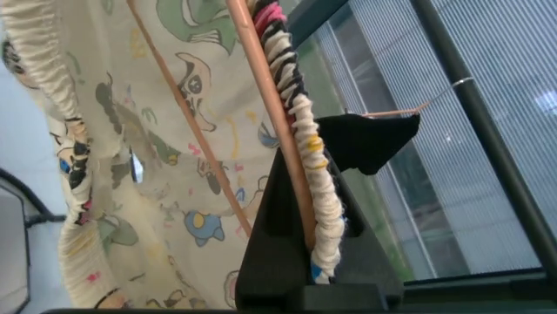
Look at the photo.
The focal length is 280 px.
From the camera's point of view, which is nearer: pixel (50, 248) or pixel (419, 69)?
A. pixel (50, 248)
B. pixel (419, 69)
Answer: A.
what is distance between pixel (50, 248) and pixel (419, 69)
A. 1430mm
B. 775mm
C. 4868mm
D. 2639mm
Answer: A.
